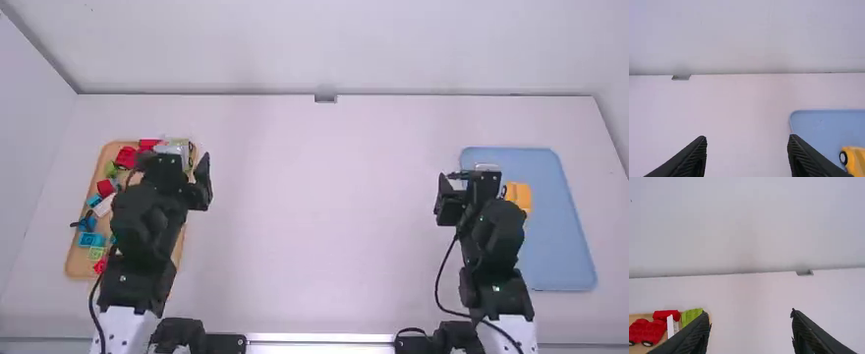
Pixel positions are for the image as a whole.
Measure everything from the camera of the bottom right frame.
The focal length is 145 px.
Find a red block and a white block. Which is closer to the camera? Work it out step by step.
Red block: at (665, 314), depth ≈ 39.6 cm
White block: at (672, 326), depth ≈ 36.0 cm
Comparison: 36.0 < 39.6
Answer: white block
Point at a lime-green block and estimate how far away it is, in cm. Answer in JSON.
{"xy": [691, 315], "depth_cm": 39.9}
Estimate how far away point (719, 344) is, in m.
0.369
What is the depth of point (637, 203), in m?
0.420
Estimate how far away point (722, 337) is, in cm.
38.3
